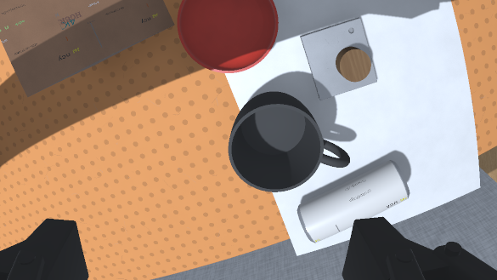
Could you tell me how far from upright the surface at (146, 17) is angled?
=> 37 degrees
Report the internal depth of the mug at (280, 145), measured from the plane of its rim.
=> 7.1 cm
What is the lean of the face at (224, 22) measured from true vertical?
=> 90 degrees
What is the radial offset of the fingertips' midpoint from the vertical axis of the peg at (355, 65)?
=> 11.6 cm
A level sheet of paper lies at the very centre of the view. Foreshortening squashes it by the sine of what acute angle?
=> 68 degrees
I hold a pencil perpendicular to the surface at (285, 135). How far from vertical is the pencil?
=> 0 degrees
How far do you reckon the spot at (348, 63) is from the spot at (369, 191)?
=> 14.8 cm
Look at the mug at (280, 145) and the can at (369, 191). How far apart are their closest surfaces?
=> 4.1 cm
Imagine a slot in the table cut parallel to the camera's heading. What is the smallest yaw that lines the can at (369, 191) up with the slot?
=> 58 degrees
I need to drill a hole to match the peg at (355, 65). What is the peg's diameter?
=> 3.5 cm
